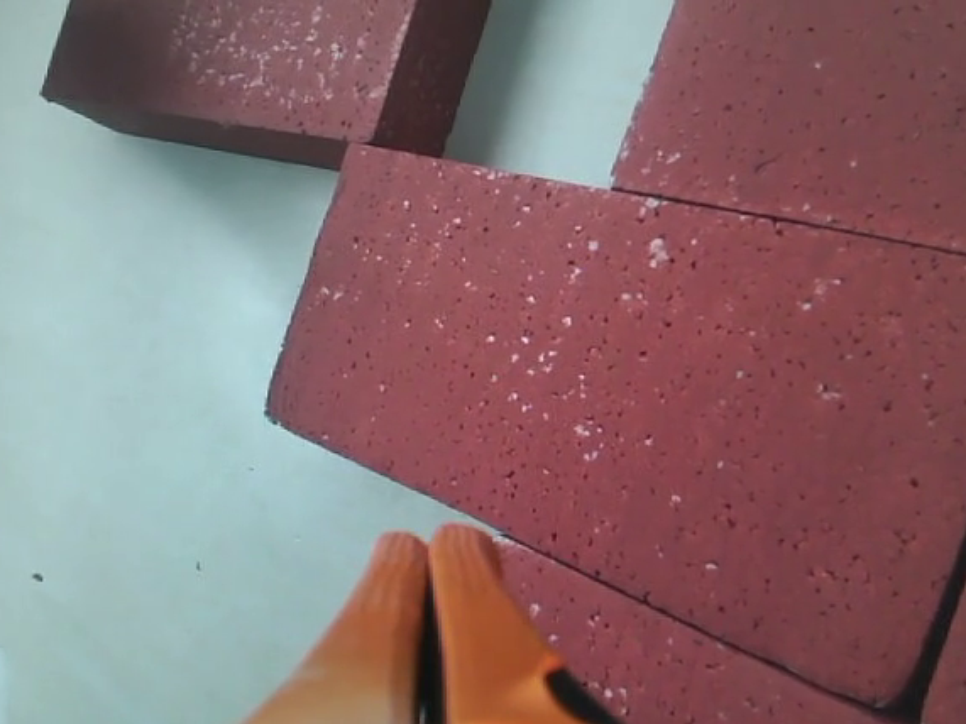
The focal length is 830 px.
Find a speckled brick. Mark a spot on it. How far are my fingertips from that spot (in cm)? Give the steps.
Where the fingertips would meet: pixel (431, 592), depth ≈ 12.0 cm
Speckled brick: pixel (718, 410), depth ≈ 24.3 cm
Forward = object depth - fingertip depth = 24.3 - 12.0 = 12.3 cm
Right of the fingertips ≈ 8.3 cm
Down from the fingertips ≈ -2.1 cm
Total distance = √(forward² + right² + down²) = √(12.3² + 8.3² + (-2.1)²) = 15.0 cm
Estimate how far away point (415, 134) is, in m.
0.34
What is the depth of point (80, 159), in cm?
51.0
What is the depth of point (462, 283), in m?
0.29
